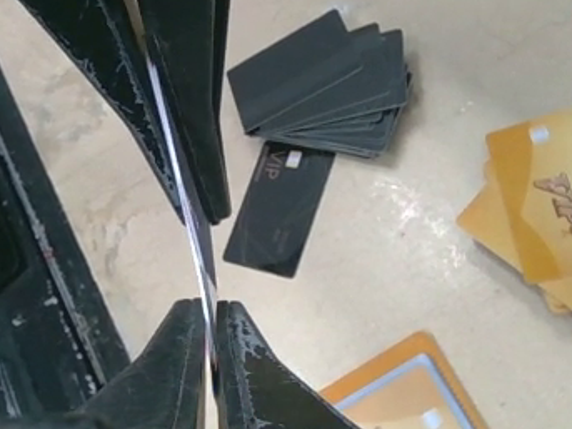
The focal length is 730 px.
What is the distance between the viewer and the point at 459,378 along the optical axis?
376mm

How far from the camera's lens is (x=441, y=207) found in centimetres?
41.3

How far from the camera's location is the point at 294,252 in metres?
0.44

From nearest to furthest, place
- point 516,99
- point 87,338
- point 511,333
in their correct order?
1. point 511,333
2. point 516,99
3. point 87,338

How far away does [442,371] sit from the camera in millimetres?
377

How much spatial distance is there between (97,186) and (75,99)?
92mm

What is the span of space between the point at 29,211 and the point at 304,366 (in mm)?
272

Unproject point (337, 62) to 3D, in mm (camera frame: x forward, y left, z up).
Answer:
(454, -31, 95)

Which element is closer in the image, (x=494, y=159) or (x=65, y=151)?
(x=494, y=159)

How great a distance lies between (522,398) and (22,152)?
0.43 metres

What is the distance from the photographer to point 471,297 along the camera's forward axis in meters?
0.39

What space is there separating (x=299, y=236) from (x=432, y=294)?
0.295 feet

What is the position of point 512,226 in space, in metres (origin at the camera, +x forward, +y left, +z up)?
(0.371, -0.112, -0.005)

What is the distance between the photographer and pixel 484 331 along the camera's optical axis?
1.244 ft

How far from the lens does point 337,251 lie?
1.414 ft

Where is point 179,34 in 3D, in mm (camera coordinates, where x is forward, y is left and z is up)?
(160, 24, 40)

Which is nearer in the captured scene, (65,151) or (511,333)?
(511,333)

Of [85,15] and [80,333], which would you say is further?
[80,333]

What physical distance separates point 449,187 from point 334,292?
0.09 metres

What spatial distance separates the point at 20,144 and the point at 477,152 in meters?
0.38

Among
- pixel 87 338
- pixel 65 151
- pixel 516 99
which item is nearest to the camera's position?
pixel 516 99

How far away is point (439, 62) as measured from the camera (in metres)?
0.45

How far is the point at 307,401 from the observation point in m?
0.09
